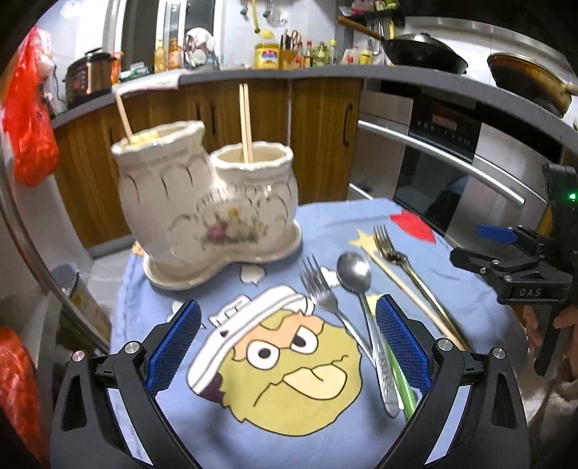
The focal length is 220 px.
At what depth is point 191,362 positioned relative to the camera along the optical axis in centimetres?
15.2

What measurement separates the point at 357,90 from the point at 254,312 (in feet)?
2.29

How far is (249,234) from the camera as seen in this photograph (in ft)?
0.68

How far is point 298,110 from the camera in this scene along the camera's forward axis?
90.3cm

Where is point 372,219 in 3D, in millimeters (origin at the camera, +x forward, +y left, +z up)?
(322, -127, 29)

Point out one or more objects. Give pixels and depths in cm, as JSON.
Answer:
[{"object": "steel spoon", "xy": [356, 285], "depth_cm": 22.3}, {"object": "steel fork", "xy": [322, 292], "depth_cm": 22.2}, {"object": "white ceramic holder", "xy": [202, 202], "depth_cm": 16.8}]

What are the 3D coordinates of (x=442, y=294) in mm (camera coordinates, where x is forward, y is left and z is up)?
(212, -181, -67)

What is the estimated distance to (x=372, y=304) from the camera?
204 millimetres

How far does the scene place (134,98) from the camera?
1.997 feet

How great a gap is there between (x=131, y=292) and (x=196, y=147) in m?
0.17

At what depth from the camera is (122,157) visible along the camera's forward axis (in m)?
0.12

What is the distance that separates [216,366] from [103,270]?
1.16m

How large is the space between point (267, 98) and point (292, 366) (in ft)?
3.48

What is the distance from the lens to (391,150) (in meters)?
0.55

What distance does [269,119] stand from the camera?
963 mm

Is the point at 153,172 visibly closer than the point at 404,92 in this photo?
Yes

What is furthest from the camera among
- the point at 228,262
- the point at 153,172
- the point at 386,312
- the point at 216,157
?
the point at 228,262

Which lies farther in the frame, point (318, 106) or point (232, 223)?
point (318, 106)
